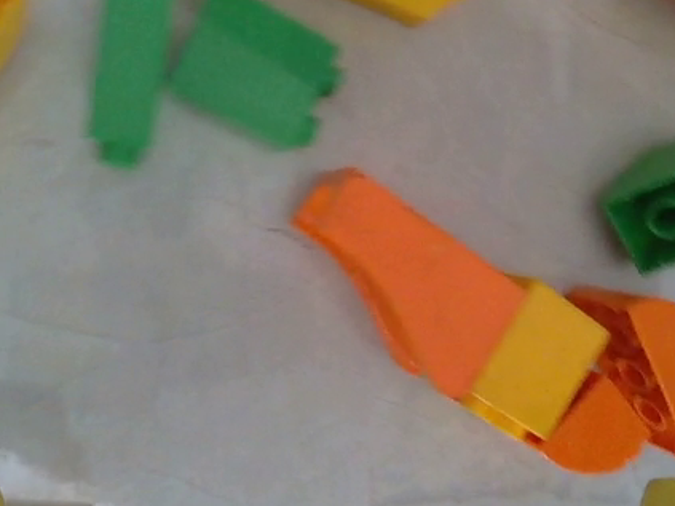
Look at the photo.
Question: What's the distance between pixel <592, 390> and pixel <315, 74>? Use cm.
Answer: 12.5

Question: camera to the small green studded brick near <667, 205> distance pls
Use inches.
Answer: 8.2

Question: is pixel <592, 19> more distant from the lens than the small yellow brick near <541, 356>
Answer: yep

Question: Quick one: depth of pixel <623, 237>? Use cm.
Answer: 21.4

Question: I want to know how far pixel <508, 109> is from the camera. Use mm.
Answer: 210

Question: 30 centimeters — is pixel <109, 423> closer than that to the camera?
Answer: yep

